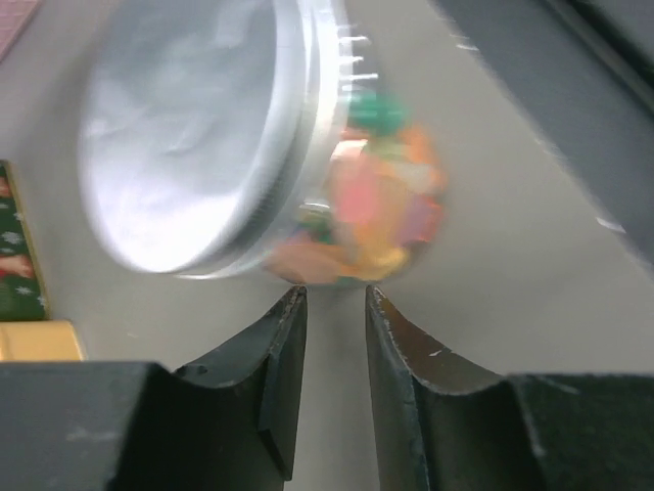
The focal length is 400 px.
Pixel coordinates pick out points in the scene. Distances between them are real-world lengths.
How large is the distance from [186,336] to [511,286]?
16.8 cm

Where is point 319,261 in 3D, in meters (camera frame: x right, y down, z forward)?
(-0.005, 0.006, 0.147)

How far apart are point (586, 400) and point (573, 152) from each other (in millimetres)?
142

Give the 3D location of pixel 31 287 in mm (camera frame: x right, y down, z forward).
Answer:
(-217, 30, 285)

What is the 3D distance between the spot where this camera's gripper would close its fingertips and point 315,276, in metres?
0.01

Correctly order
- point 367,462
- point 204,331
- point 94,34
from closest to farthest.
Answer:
1. point 367,462
2. point 204,331
3. point 94,34

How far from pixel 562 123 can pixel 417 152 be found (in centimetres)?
5.5

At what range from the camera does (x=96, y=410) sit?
3.2 cm

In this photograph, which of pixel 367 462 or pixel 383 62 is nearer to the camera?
pixel 367 462

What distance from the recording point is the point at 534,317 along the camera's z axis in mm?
144

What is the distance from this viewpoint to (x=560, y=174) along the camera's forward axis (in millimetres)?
146

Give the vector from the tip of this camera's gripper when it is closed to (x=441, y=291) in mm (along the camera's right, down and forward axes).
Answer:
(43, -1, 11)

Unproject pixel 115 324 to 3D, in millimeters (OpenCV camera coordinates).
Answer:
(-137, 50, 250)

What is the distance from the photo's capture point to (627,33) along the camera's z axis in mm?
142

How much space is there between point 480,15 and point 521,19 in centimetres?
1.7

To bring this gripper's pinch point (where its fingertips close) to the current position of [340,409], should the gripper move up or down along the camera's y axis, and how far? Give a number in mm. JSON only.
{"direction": "down", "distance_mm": 52}

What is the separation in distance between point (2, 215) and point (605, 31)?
39.6 cm

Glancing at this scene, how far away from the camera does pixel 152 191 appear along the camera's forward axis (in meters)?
0.10

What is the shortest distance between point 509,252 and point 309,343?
0.312ft

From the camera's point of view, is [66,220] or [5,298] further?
[66,220]

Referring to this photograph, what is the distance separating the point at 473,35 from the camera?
0.560 ft

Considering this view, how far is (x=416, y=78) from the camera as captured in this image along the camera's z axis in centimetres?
17.8

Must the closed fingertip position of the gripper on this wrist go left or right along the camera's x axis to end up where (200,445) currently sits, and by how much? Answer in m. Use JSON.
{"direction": "left", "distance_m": 0.016}

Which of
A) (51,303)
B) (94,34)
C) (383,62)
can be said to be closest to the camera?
(383,62)

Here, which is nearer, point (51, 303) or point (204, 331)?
point (204, 331)

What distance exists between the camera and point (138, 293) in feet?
0.80

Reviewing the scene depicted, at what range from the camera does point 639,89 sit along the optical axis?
141 mm
